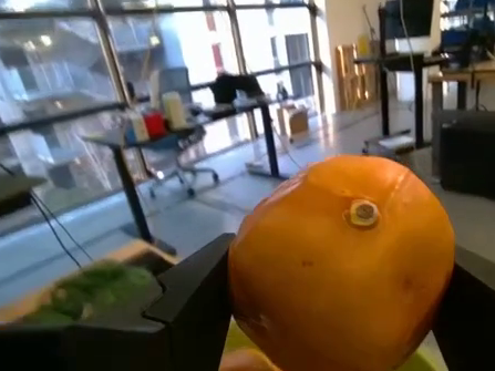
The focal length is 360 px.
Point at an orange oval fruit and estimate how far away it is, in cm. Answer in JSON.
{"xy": [341, 261], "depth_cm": 7.3}
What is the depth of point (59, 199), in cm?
332.1
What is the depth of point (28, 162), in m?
3.101
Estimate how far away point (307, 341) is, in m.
0.074
